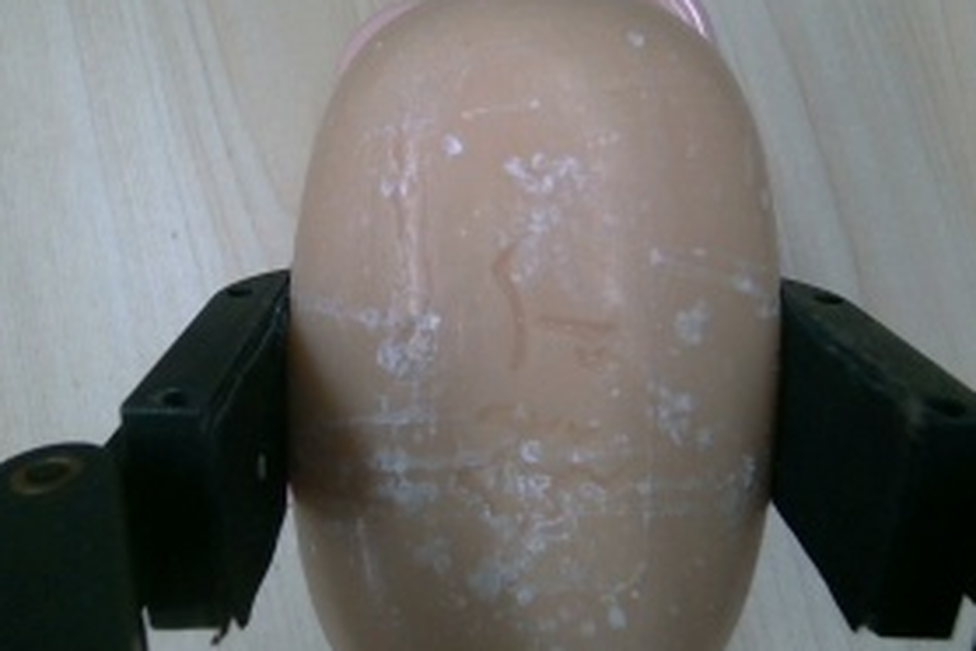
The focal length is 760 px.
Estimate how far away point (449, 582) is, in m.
0.070
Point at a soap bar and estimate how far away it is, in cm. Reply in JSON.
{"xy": [533, 330], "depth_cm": 6.7}
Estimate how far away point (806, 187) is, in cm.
19.4
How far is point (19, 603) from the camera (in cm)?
4.9
